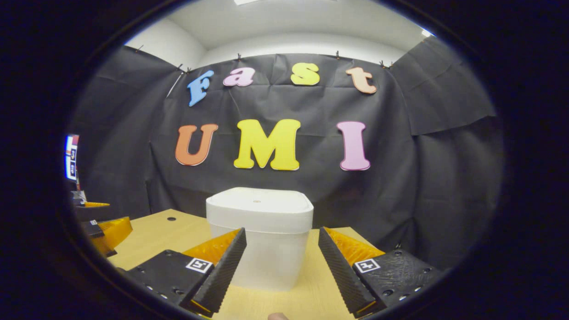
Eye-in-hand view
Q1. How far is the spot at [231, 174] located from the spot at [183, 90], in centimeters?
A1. 95.0 cm.

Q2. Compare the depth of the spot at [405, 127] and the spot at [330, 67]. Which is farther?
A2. The spot at [330, 67].

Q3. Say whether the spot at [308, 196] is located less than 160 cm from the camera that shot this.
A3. Yes.

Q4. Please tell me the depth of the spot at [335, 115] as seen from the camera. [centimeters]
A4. 76.4 cm.

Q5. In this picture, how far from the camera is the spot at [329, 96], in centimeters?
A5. 79.2 cm.

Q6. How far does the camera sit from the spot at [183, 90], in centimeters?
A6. 87.0 cm.

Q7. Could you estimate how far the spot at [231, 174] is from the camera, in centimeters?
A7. 76.5 cm.

